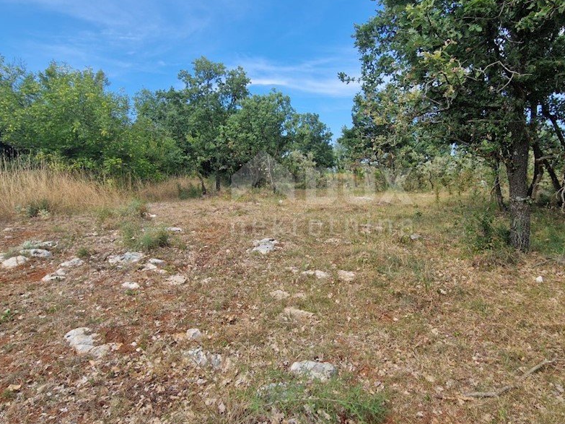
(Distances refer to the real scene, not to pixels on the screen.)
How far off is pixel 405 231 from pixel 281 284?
10.5 ft

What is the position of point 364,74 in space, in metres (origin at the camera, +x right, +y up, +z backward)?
(2.04, 3.37, -7.24)

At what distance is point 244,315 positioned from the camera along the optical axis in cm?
330

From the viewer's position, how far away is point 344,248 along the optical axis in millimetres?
5203

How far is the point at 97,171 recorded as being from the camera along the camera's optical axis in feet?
36.4

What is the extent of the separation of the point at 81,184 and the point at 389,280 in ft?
29.4

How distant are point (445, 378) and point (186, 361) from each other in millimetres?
1972

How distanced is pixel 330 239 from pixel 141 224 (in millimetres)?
3882

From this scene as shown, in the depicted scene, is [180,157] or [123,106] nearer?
[123,106]

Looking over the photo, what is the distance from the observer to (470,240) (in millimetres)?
5002

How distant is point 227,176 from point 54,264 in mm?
11245

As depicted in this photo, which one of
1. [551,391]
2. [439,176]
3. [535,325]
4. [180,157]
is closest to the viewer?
[551,391]

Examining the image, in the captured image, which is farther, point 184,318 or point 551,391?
point 184,318

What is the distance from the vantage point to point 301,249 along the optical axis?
522cm

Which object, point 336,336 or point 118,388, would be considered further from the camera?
point 336,336

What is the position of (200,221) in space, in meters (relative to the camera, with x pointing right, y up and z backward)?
(-1.76, -0.18, -7.43)

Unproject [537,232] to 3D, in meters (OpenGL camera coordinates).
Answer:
(4.87, -0.40, -5.39)

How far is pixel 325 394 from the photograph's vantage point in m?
2.07

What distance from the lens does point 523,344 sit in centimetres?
250

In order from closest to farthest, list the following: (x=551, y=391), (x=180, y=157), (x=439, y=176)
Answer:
(x=551, y=391) → (x=439, y=176) → (x=180, y=157)

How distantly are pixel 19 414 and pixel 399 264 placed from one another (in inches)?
155

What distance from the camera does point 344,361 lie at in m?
2.51

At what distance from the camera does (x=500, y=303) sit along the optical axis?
3181mm
